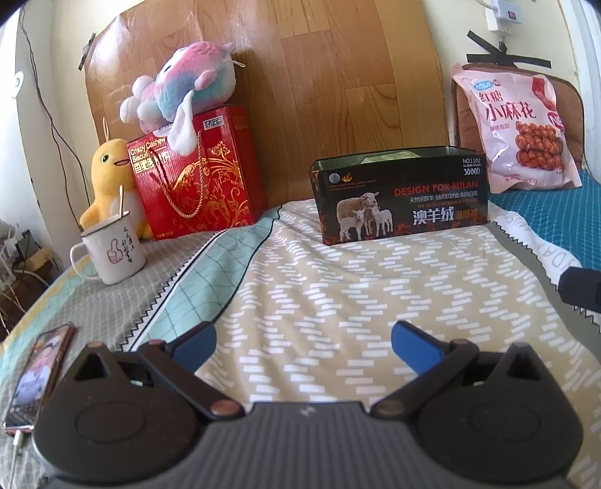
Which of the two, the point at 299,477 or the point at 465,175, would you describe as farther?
the point at 465,175

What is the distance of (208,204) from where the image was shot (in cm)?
43.9

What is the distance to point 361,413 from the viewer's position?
58 millimetres

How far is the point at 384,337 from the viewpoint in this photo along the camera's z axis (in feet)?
0.575

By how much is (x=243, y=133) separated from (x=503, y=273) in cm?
41.4

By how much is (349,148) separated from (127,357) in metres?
0.488

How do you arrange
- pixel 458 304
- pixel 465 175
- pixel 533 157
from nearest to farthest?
pixel 458 304, pixel 465 175, pixel 533 157

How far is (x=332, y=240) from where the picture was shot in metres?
0.309

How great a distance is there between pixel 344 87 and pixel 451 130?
8.47 inches

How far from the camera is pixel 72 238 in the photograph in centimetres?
56.1

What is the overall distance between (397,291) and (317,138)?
1.178 feet

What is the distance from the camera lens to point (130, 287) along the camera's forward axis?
12.03 inches

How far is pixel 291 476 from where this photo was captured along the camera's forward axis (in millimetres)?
40

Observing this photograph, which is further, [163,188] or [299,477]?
[163,188]

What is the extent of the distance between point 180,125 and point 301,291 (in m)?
0.296

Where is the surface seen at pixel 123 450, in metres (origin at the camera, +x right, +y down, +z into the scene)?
(-0.038, 0.040, 0.039)

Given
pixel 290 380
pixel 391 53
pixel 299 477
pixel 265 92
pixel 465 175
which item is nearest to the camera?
pixel 299 477

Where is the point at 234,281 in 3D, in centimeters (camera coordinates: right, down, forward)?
(-7.5, 2.2, 28.2)

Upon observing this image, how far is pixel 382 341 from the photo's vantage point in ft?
0.565

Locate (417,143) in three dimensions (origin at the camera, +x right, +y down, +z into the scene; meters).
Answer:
(0.204, -0.214, 0.461)

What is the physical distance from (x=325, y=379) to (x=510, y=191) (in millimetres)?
404

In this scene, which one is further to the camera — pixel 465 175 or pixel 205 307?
pixel 465 175

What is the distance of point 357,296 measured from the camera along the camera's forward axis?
22.0 centimetres
